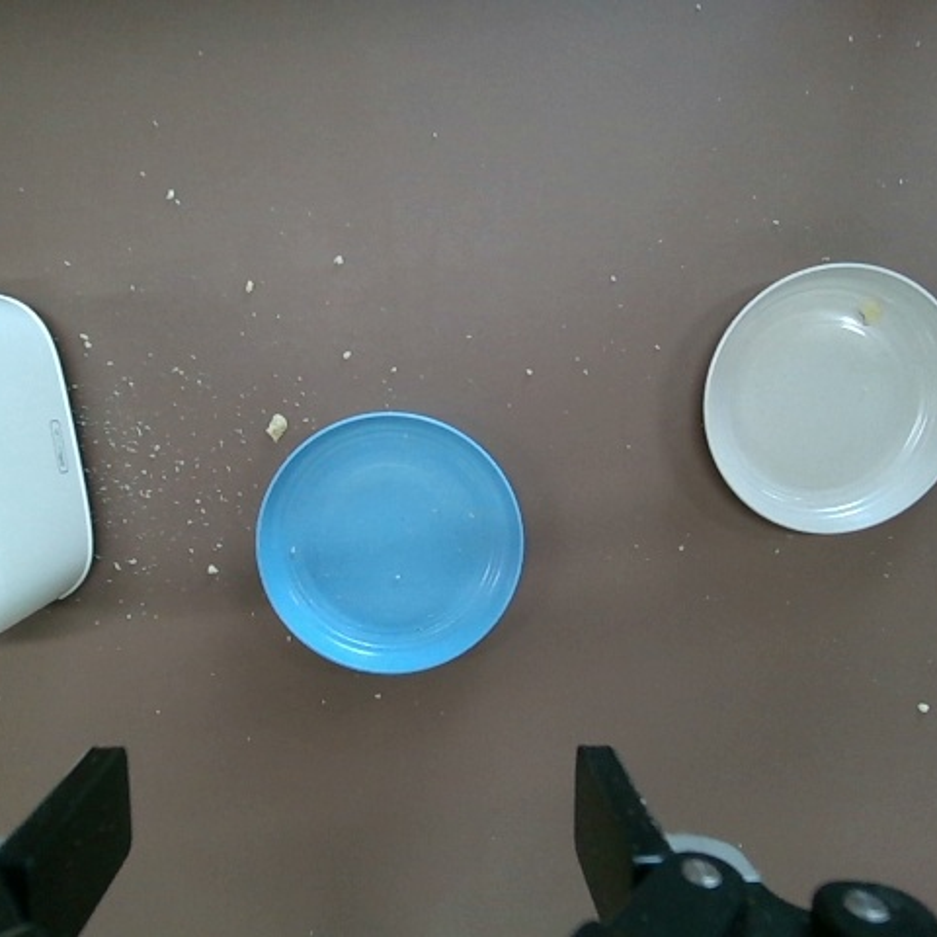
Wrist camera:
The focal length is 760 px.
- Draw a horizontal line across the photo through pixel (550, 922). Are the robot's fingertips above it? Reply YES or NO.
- YES
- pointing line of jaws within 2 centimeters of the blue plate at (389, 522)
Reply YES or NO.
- YES
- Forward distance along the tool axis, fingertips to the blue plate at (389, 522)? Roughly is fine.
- 41 centimeters
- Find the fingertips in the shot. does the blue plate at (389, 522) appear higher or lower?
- higher
